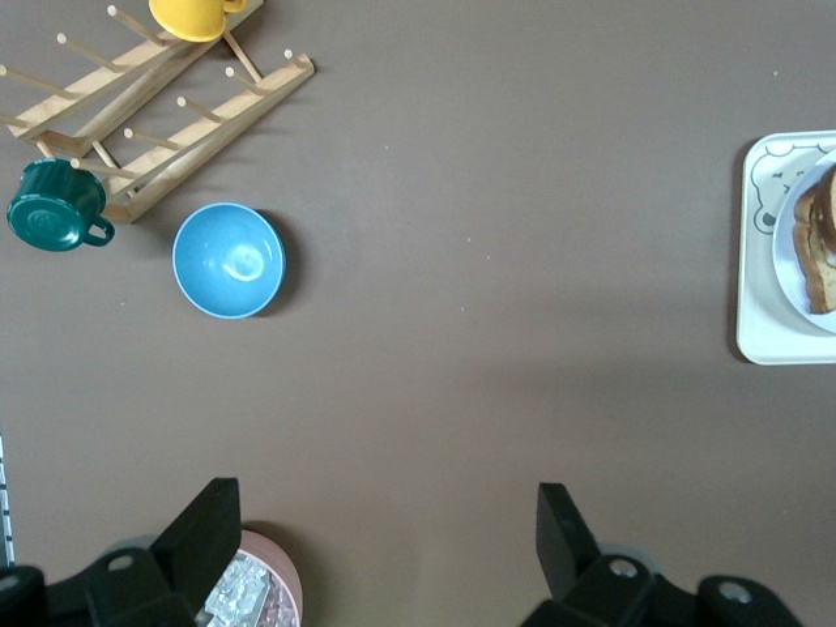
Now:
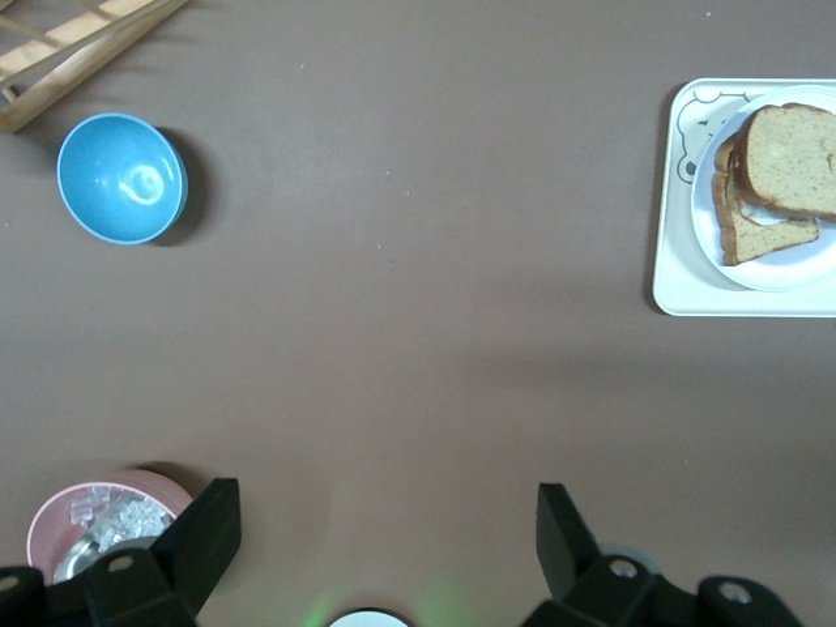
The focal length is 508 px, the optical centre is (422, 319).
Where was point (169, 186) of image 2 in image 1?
[268, 263]
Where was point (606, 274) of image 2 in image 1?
[688, 326]
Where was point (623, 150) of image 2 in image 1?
[698, 206]
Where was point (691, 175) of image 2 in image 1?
[770, 226]
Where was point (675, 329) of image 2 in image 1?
[765, 378]
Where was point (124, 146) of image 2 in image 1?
[228, 230]
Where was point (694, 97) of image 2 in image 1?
[766, 151]
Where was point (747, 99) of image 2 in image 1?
[823, 151]
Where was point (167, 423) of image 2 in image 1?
[264, 484]
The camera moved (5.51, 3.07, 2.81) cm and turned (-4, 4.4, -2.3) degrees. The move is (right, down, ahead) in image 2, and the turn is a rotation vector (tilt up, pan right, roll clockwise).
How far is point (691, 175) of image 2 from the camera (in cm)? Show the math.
Match in image 1: (770, 226)
Lens distortion: small
Corrected for the turn = (770, 226) rotated by (4, -4.4, 2.3) degrees = (724, 207)
Disparity in x = 724 - 691 = 33 px
Pixels from centre = 724 - 422 = 302 px
Depth = (focal length * move right - pixels from centre * move ahead) / disparity = (508 * 5.51 - 302 * 2.81) / 33 = (2799.08 - 848.62) / 33 = 1950.46 / 33 = 59.1 cm
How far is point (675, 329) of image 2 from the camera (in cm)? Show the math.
Match in image 1: (765, 378)
Lens distortion: small
Corrected for the turn = (765, 378) rotated by (4, -4.4, 2.3) degrees = (707, 353)
Disparity in x = 707 - 675 = 32 px
Pixels from centre = 707 - 422 = 285 px
Depth = (focal length * move right - pixels from centre * move ahead) / disparity = (508 * 5.51 - 285 * 2.81) / 32 = (2799.08 - 800.85) / 32 = 1998.23 / 32 = 62.4 cm
